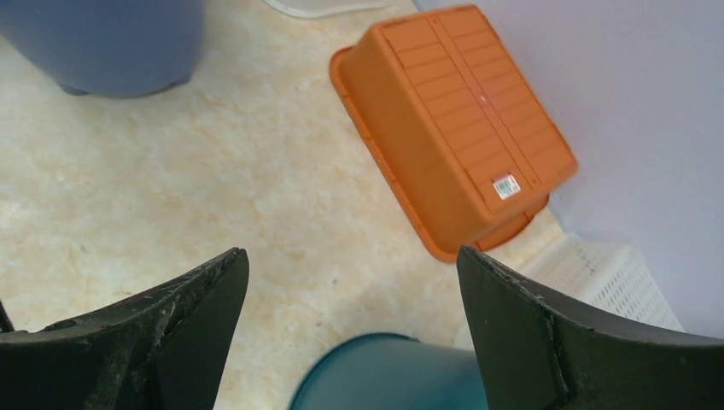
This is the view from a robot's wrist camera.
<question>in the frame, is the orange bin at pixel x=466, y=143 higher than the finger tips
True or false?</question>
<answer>True</answer>
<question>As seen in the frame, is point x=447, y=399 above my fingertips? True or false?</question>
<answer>False</answer>
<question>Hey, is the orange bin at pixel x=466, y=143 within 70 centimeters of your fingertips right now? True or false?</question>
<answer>True</answer>
